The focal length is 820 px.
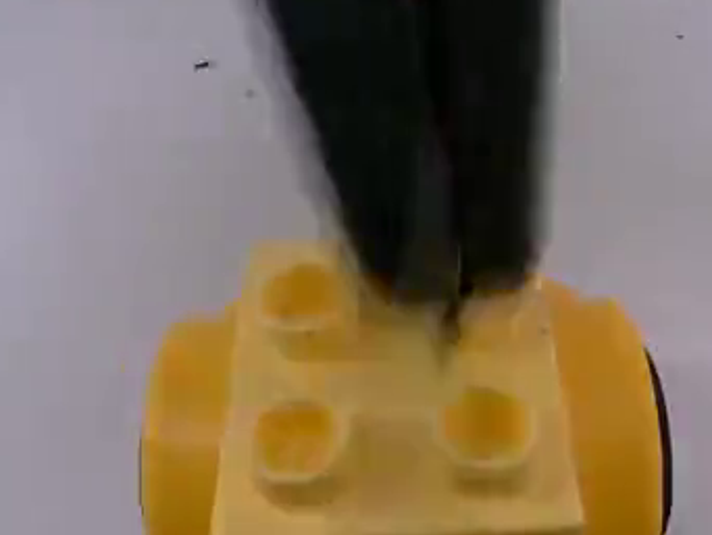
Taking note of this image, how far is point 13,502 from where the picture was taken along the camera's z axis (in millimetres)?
118

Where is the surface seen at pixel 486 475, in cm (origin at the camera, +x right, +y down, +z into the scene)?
(1.1, 1.7, 6.7)

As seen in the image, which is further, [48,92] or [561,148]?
[48,92]

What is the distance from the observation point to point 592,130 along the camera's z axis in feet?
0.528

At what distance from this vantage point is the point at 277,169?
0.531 feet

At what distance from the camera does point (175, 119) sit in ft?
0.575

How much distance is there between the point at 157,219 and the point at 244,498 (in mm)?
94

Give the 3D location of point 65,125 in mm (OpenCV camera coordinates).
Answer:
(-59, -29, 177)

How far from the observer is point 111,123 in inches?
6.93

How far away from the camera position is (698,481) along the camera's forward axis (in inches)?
4.27

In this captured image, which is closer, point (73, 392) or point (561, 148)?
point (73, 392)

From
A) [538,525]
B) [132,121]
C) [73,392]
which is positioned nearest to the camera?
[538,525]

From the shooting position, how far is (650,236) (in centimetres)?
14.1

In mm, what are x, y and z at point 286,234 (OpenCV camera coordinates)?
(-12, -6, 149)

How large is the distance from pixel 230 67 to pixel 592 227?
0.089 metres

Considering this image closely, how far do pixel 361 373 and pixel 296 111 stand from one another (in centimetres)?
10.7

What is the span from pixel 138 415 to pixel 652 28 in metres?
0.138

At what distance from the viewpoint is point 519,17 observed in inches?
1.61

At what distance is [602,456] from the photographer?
8.1 cm

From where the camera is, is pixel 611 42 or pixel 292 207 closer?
pixel 292 207

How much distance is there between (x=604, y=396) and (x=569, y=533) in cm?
2.1

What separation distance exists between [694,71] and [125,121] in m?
0.119

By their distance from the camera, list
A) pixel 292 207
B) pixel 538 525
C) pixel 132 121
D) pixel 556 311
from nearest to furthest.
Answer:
pixel 538 525 < pixel 556 311 < pixel 292 207 < pixel 132 121
